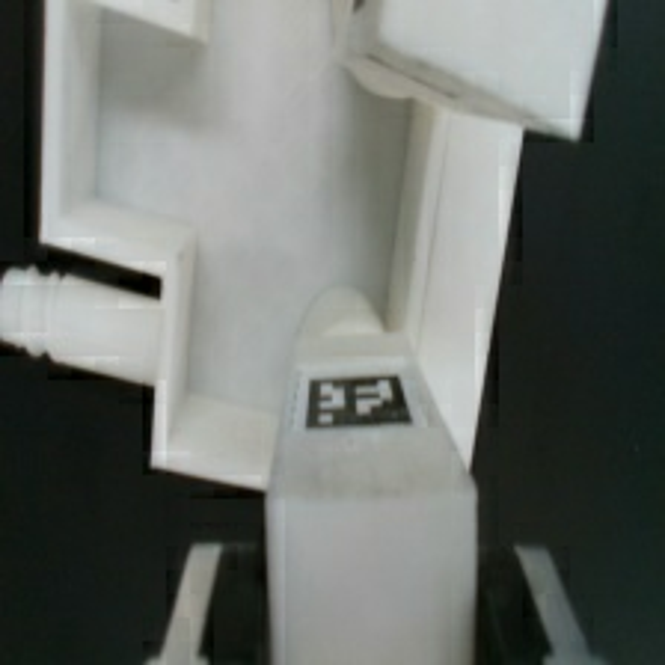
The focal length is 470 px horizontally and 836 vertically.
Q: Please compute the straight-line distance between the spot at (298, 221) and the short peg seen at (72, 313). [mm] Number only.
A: 68
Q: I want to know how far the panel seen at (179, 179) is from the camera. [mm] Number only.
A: 148
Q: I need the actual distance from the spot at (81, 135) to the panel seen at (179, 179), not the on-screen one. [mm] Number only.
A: 28
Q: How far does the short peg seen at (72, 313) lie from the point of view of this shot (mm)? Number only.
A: 136
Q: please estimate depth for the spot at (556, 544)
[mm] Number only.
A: 183
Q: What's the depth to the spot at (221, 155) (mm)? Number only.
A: 149
